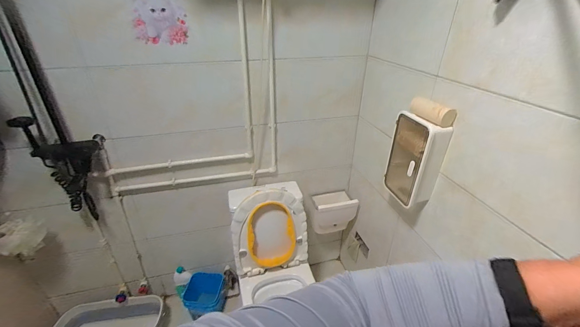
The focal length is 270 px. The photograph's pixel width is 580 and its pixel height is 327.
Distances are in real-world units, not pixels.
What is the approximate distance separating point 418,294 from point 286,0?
1139 millimetres

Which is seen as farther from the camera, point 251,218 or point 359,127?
point 359,127

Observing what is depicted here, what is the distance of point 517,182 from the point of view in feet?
2.318

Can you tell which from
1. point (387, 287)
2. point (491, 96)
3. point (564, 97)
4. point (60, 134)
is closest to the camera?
point (387, 287)

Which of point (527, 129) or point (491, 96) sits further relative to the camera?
point (491, 96)

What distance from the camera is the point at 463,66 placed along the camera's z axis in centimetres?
81.3

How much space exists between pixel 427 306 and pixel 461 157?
739 mm

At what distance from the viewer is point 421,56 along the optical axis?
977 millimetres

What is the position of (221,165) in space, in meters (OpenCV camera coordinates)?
(-0.349, 0.009, 1.386)

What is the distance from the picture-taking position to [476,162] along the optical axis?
2.697 feet

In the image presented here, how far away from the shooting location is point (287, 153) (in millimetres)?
1444

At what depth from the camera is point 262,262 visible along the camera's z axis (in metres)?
1.357

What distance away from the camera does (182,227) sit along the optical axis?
1.547m

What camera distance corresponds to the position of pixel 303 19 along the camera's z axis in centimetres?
117.3

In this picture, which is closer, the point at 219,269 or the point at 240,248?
the point at 240,248

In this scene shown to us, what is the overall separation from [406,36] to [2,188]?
63.00 inches

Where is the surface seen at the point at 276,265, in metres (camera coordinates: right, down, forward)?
(-0.071, 0.523, 1.389)

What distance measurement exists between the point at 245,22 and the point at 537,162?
1053 millimetres

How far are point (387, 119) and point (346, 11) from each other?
1.686 feet

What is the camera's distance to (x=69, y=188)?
121.6 centimetres

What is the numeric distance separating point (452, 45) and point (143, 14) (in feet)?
3.551

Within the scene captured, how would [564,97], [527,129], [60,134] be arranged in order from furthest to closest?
[60,134]
[527,129]
[564,97]

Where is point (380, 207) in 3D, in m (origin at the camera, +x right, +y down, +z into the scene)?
(0.478, 0.233, 1.433)
